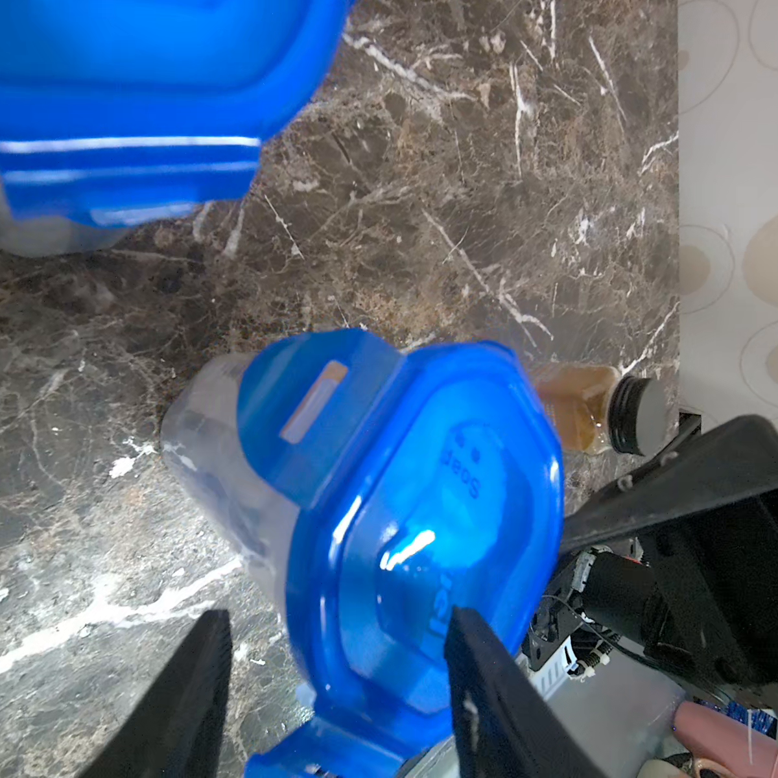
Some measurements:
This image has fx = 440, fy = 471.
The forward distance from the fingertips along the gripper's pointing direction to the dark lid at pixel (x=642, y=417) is 14 centimeters.
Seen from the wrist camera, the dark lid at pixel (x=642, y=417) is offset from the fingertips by 17 centimeters to the right.
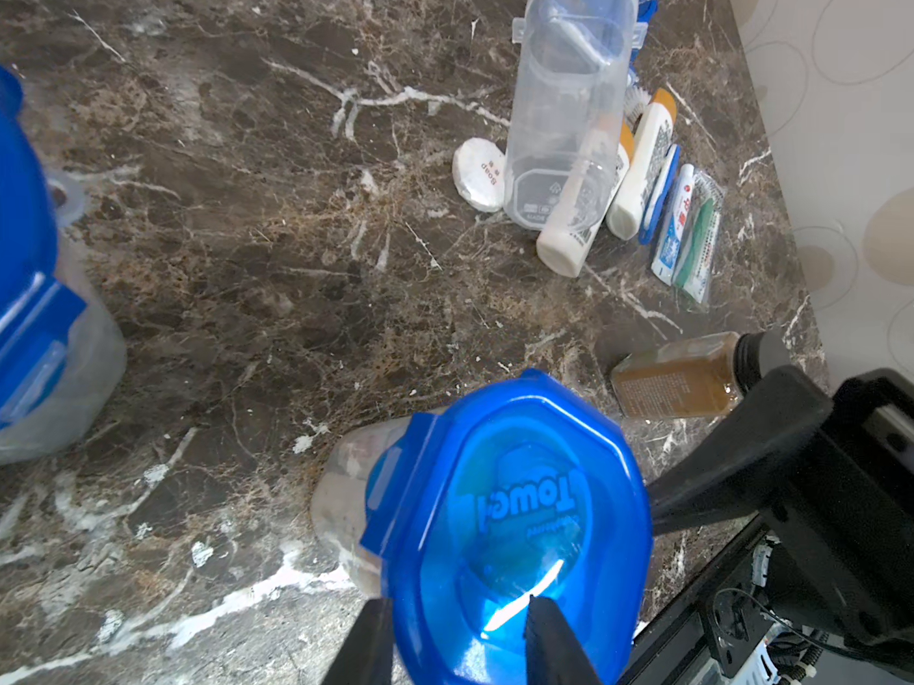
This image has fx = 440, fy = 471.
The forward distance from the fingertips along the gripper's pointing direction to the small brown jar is 20 centimeters.
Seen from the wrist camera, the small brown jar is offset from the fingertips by 15 centimeters to the right.
